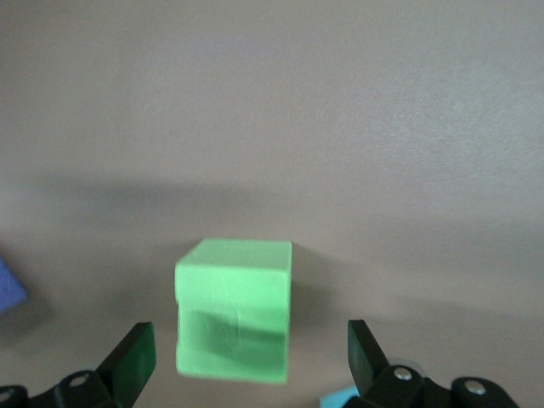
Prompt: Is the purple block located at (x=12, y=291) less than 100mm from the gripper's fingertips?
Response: no

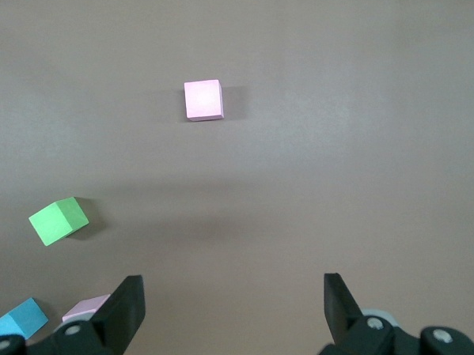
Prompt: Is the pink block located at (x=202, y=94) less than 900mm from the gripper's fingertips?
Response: yes

